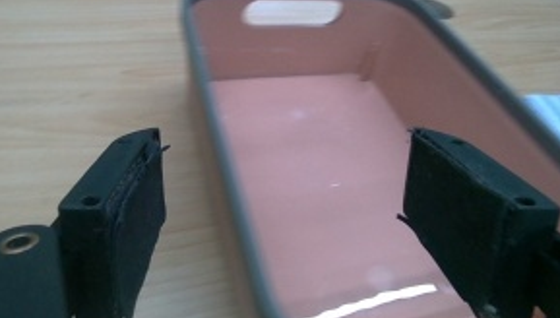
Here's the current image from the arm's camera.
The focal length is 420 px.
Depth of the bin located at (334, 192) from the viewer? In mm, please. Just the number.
307
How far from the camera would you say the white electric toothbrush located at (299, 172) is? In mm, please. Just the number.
no white electric toothbrush in this image
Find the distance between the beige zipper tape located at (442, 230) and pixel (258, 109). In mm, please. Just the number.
not in frame
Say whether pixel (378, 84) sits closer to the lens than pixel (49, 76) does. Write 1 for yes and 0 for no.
0
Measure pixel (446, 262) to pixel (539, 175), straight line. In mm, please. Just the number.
208
